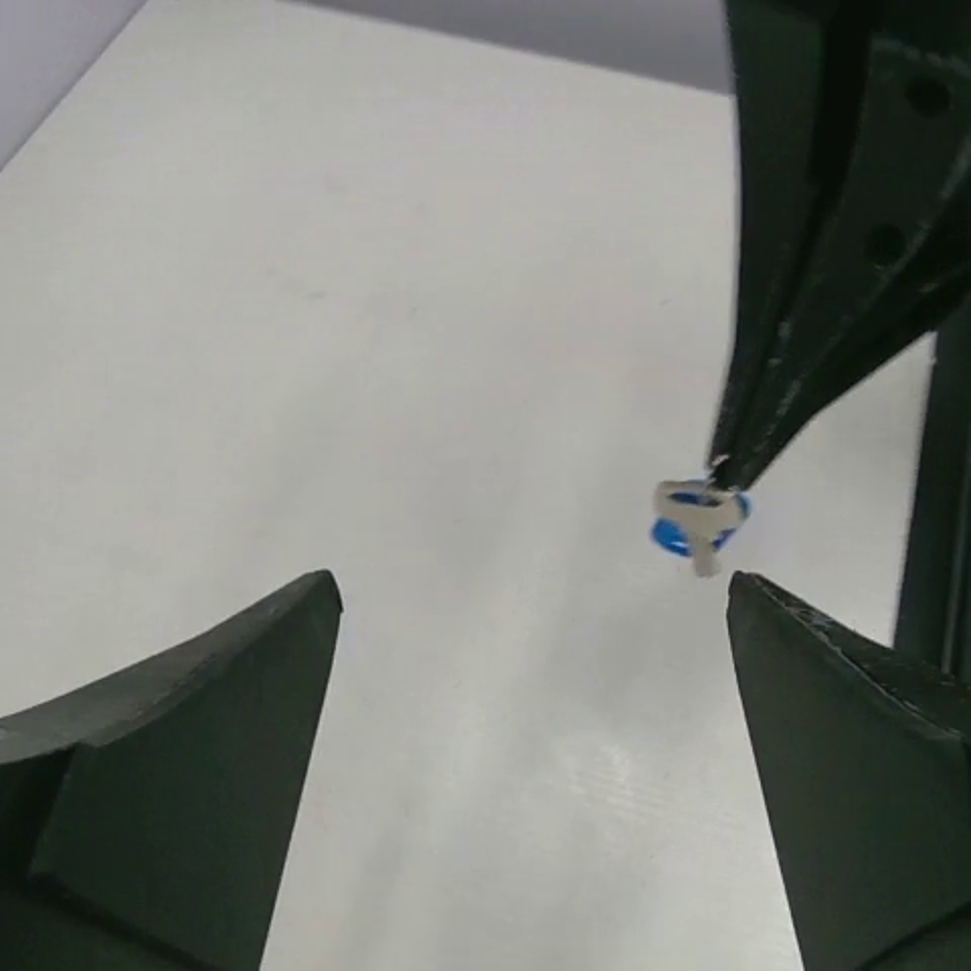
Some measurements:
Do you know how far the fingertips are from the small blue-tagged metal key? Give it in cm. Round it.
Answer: about 10 centimeters
